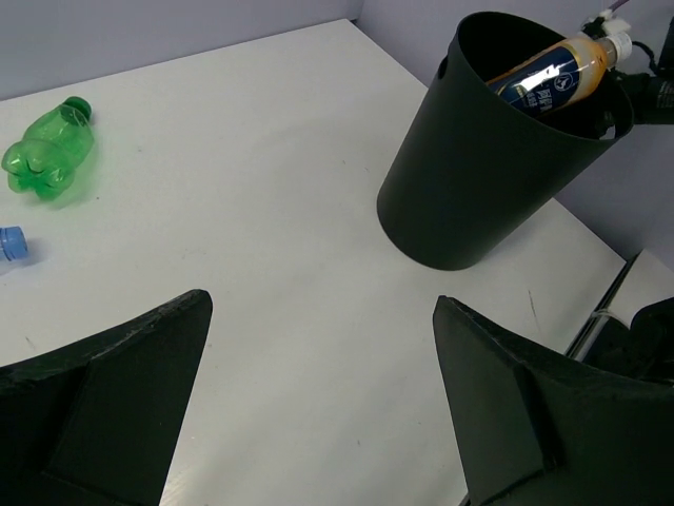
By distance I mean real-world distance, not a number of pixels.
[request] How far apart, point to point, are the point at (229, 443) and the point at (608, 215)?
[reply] 0.688 m
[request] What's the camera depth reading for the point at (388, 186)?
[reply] 0.548 m
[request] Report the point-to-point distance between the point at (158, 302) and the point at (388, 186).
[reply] 0.313 m
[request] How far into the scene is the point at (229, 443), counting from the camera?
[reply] 0.380 m
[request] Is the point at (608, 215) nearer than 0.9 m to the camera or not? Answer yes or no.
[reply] yes
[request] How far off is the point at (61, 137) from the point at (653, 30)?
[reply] 0.751 m
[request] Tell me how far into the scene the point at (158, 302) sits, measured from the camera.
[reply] 0.432 m
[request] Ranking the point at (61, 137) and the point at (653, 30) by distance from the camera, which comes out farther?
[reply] the point at (653, 30)
